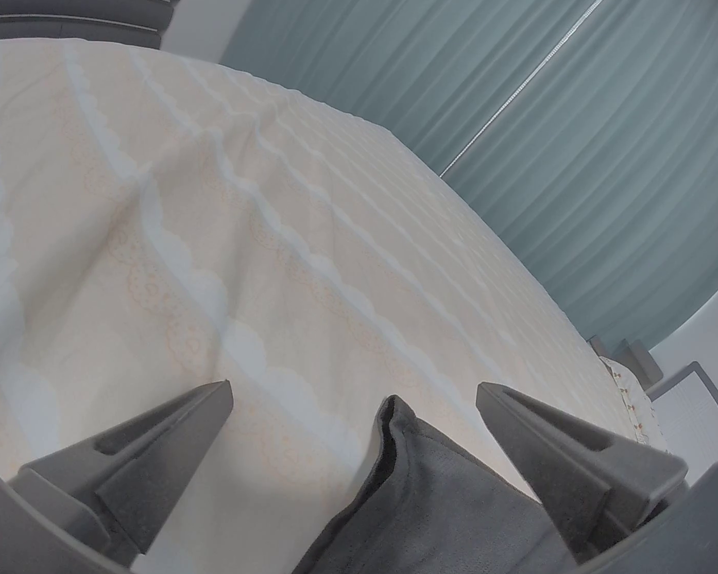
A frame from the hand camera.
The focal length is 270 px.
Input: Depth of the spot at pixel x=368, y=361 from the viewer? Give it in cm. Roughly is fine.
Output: 14 cm
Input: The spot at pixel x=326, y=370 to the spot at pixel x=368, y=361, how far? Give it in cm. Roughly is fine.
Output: 3 cm
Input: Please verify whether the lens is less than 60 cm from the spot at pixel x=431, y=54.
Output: no
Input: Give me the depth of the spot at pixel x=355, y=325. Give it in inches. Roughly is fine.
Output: 6 in
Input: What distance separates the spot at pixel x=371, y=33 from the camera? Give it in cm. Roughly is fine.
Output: 100 cm
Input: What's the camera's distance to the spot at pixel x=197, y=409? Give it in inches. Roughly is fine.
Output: 3 in
